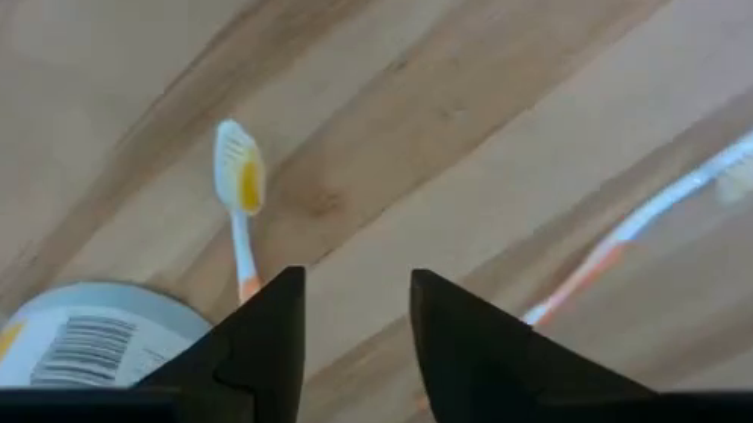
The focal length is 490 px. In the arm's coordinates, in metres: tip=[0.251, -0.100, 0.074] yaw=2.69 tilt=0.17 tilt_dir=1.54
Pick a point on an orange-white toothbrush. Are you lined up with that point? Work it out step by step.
Orange-white toothbrush: at (237, 197)
Where the gripper would land: (329, 158)
Gap right in the picture ≈ -0.032 m
Gap up in the picture ≈ -0.011 m
Picture right, in the arm's axes = (cos(yaw), sin(yaw)) = (cos(2.69), sin(2.69)) = (-0.900, 0.436)
Picture up, in the arm's axes = (-sin(yaw), cos(yaw)) = (-0.436, -0.900)
Move = gap right × picture right + gap up × picture up = -0.032 × (-0.900, 0.436) + (-0.011) × (-0.436, -0.900) = (0.034, -0.004) m
Target = tip + move = (0.251, -0.100) + (0.034, -0.004) = (0.285, -0.104) m
Length of the move = √(0.034² + (-0.004)²) = 0.034 m
Lined up (within 0.02 m)? 0.034 ≥ 0.02, so no
